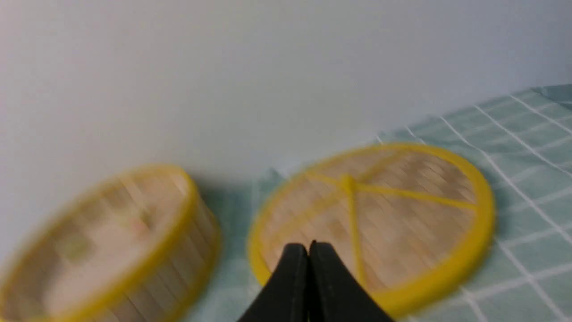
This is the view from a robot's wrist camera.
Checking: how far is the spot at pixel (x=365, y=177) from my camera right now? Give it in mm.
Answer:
462 mm
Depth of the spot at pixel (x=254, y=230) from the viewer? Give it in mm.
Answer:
477 mm
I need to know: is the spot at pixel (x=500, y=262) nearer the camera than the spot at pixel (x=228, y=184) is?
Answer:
Yep
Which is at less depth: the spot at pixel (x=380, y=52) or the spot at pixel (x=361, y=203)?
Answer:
The spot at pixel (x=361, y=203)
